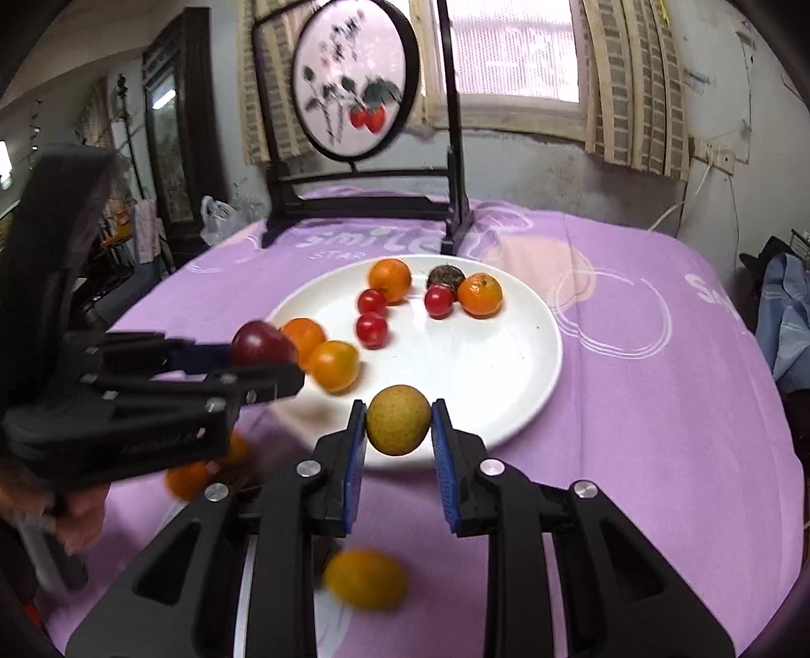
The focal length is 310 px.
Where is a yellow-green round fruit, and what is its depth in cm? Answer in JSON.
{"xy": [399, 426], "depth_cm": 10.8}
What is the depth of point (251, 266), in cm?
43.5
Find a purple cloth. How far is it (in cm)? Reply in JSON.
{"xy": [633, 405], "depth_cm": 18.4}
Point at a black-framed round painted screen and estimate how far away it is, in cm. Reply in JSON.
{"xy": [357, 81], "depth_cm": 33.1}
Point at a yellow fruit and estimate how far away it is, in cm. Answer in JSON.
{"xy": [365, 580], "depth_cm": 10.8}
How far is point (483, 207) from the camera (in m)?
0.509
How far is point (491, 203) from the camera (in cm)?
51.4
